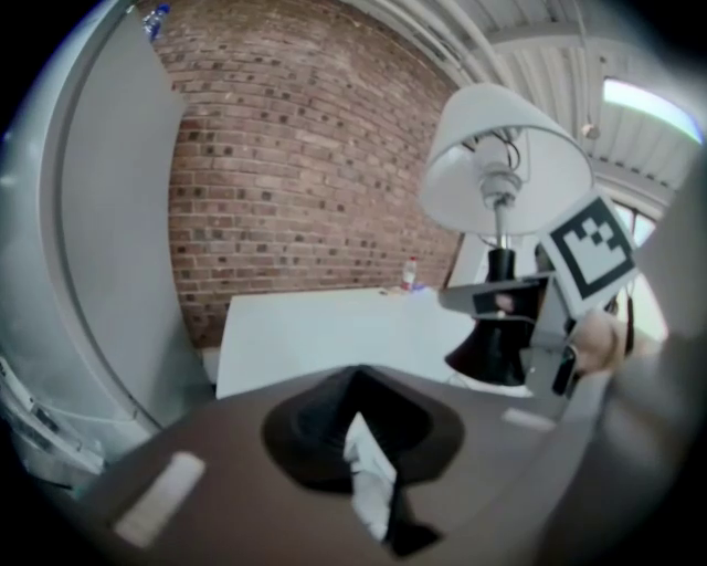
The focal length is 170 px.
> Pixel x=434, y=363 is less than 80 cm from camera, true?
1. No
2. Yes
2
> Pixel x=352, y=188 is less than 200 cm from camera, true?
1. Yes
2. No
1
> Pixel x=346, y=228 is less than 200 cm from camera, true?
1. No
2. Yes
2
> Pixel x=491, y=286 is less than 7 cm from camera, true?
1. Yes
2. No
2
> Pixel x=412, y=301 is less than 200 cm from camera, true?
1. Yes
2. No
1
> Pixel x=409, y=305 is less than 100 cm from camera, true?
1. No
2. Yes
2
